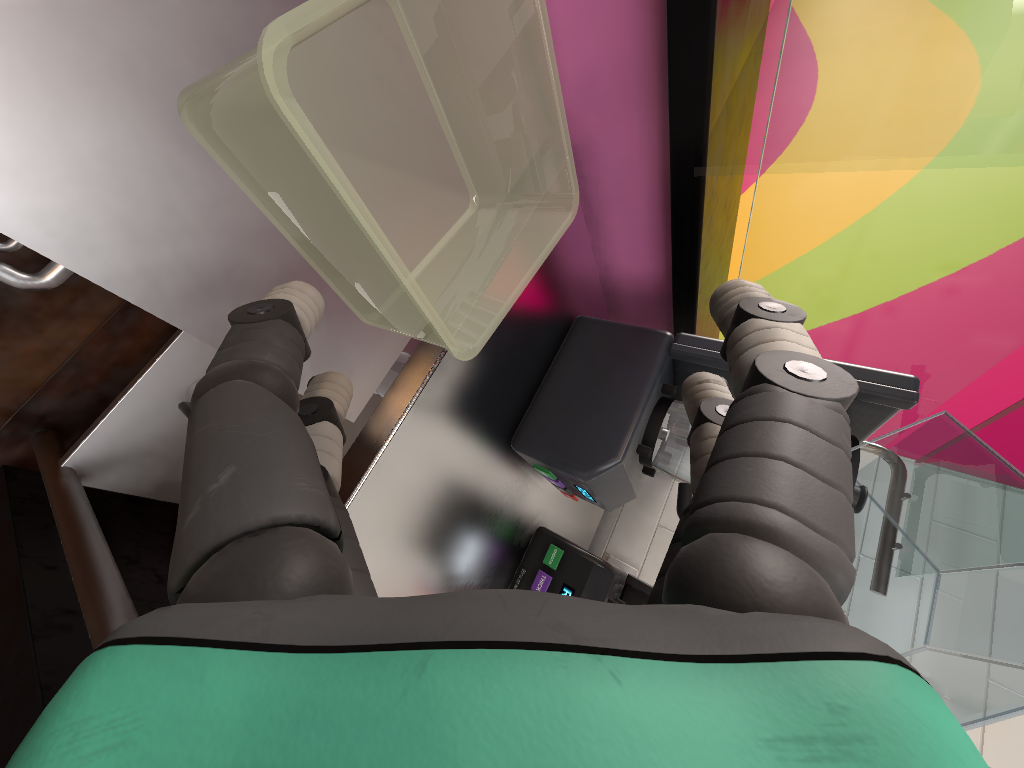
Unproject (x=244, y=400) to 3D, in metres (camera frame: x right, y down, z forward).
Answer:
(-0.048, 0.003, 0.066)

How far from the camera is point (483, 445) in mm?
454

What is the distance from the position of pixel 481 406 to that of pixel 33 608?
0.64 meters

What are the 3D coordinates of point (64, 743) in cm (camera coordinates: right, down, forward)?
(-3.1, 2.5, 2.5)

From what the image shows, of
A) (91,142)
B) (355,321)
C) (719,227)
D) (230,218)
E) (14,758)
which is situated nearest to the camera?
(14,758)

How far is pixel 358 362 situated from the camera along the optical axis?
12.81 inches

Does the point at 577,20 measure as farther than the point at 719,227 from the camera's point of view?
No

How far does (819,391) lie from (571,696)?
7.0 centimetres

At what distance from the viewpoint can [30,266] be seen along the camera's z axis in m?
0.68

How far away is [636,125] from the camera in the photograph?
0.40m

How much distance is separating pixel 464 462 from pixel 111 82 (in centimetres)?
37.6

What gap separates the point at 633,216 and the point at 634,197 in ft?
0.10

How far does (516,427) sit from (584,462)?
0.365 ft

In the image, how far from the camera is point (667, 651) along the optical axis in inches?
1.24

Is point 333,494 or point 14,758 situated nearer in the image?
point 14,758

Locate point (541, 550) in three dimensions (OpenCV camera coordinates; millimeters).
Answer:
(52, 295, 643)

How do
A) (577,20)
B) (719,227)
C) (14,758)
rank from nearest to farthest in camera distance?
(14,758), (577,20), (719,227)

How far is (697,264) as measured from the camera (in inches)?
19.33

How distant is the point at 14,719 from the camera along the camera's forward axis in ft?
1.25

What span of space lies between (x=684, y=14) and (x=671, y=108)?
0.07m

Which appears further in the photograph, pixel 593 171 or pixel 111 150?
pixel 593 171

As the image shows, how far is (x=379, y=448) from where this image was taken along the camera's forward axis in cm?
32.5

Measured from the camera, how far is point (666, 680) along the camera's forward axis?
29mm
